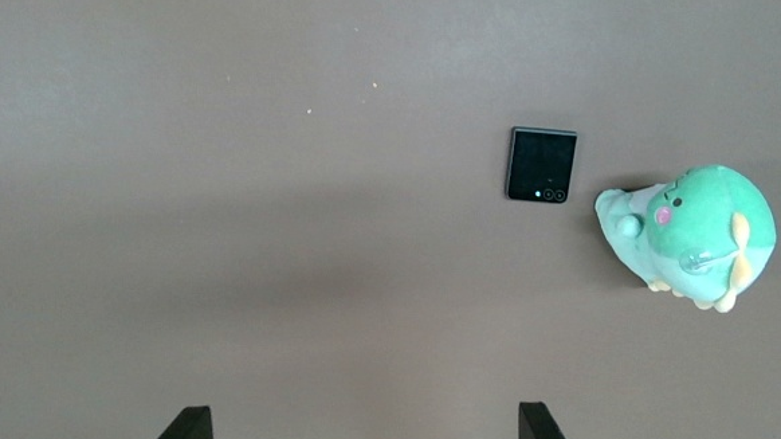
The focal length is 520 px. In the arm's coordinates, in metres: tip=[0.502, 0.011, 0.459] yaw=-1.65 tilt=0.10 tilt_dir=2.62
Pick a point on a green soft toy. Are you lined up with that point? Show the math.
Green soft toy: at (697, 235)
Going straight down, the gripper lands at: (404, 194)
Offset right in the picture ≈ 0.259 m
Offset up in the picture ≈ -0.012 m
Picture right, in the arm's axes = (cos(yaw), sin(yaw)) = (cos(-1.65), sin(-1.65)) = (-0.079, -0.997)
Picture up, in the arm's axes = (-sin(yaw), cos(yaw)) = (0.997, -0.079)
Move = offset right × picture right + offset up × picture up = 0.259 × (-0.079, -0.997) + (-0.012) × (0.997, -0.079) = (-0.032, -0.257) m
Goal = tip + move = (0.502, 0.011) + (-0.032, -0.257) = (0.470, -0.246) m
Length of the move = √((-0.032)² + (-0.257)²) = 0.259 m
Lined up (within 0.02 m)? 0.259 ≥ 0.02, so no
